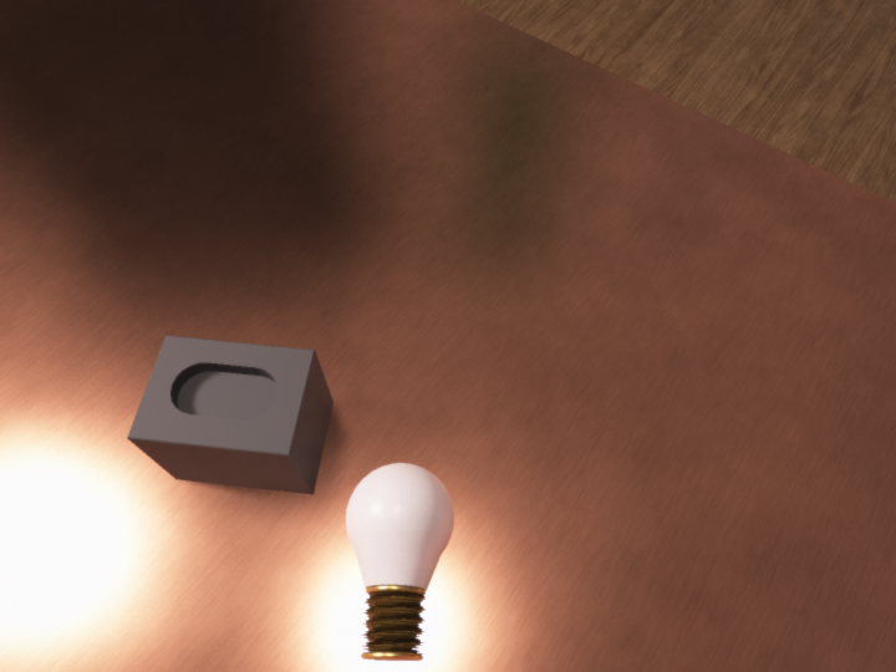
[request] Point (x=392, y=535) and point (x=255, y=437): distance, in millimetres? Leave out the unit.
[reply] 69
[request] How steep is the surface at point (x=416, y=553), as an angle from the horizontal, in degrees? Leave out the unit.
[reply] 35
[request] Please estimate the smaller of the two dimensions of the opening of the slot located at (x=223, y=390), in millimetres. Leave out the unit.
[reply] 25
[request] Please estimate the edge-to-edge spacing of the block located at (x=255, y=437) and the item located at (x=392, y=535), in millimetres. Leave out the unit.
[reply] 23
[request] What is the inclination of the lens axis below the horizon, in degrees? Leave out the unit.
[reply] 60
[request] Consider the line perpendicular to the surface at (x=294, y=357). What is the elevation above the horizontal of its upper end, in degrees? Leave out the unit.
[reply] 90
